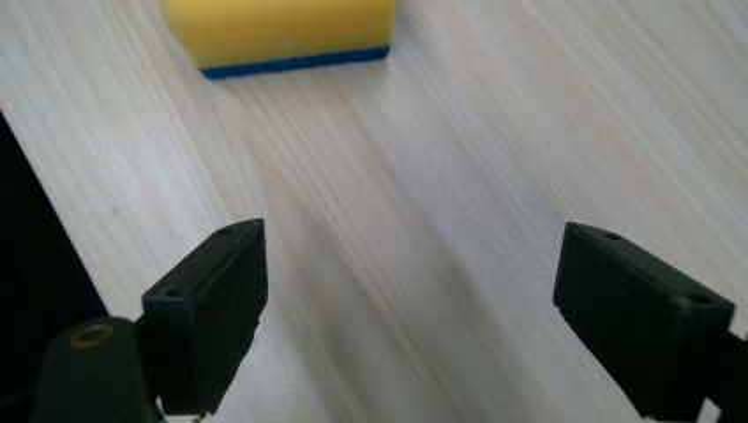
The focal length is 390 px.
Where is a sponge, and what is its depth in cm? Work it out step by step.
Location: (242, 37)
Opposite edges: (179, 39), (390, 39)
Apparent size = 390 − 179 = 211 px
Real size ≈ 6.9 cm
Depth = focal length × real size ÷ apparent size = 390 × 6.9 ÷ 211 = 12.8 cm
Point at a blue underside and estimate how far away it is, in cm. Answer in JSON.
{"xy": [367, 55], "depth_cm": 14.3}
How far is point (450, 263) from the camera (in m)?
0.135
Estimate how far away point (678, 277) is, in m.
0.065
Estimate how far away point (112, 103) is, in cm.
13.8
